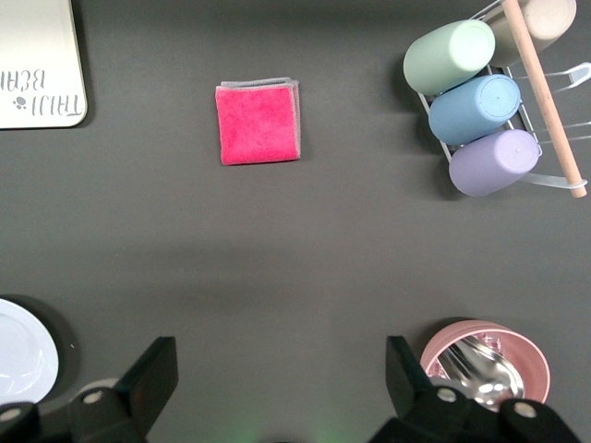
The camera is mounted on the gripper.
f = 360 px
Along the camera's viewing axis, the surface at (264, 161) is fifty-five centimetres out.
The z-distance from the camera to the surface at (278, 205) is fifty-eight centimetres.
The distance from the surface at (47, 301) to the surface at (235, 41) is fifty-five centimetres.
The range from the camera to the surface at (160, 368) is fourteen centimetres.
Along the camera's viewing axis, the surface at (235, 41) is fifty-two centimetres out.
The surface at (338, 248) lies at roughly fifty-nine centimetres from the camera.
